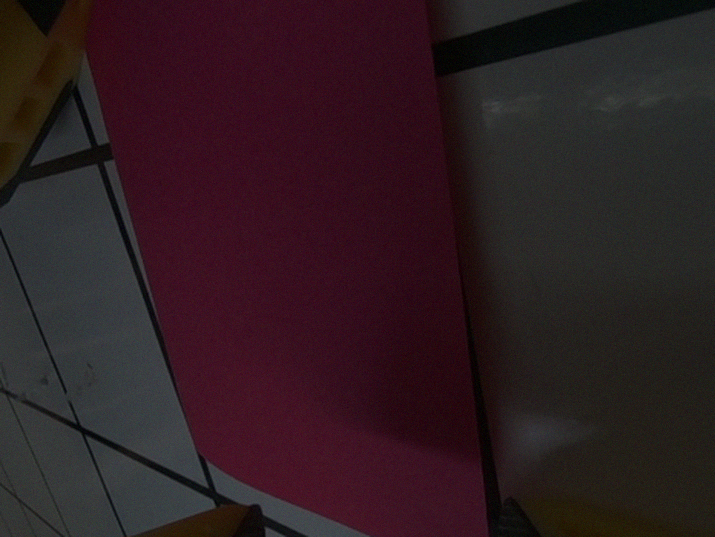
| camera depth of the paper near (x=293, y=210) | 4.2in. |
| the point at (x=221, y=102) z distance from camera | 4.4in. |
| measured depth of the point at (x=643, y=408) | 2.9in. |
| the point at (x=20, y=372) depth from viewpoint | 11.0in. |
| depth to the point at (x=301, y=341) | 4.7in. |
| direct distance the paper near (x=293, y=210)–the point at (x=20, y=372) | 9.1in. |
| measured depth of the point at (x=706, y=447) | 2.8in. |
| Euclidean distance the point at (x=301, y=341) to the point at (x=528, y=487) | 2.0in. |
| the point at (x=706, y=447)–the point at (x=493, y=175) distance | 1.7in. |
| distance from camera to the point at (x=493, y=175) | 3.1in. |
